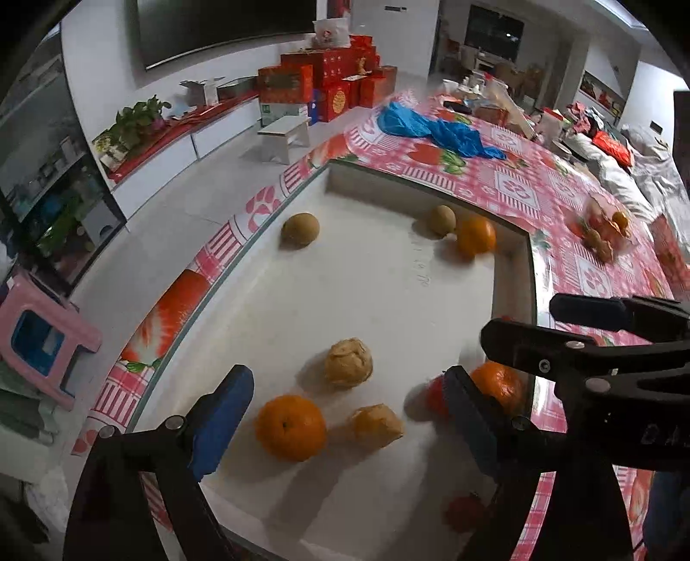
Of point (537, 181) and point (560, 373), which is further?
point (537, 181)

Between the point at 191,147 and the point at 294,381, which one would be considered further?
the point at 191,147

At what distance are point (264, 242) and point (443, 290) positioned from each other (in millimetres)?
144

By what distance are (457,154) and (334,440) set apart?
41.7 cm

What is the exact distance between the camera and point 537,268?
22.9cm

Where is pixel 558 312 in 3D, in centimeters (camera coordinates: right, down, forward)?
(13.5, 1.1, 13.1)

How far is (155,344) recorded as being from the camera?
144 millimetres

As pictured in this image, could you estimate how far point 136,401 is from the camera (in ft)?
0.42

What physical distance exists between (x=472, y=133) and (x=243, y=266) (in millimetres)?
419

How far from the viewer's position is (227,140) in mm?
1392

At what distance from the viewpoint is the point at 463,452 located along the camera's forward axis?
137 millimetres

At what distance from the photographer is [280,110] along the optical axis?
1468 mm

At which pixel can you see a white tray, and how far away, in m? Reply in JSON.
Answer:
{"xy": [371, 302], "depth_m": 0.193}

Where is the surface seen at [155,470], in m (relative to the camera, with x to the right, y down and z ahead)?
(-0.053, 0.048, 0.047)

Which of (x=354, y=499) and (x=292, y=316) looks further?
(x=292, y=316)

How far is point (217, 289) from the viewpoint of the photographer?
0.16 meters

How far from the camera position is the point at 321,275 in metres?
0.20

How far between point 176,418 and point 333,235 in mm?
190
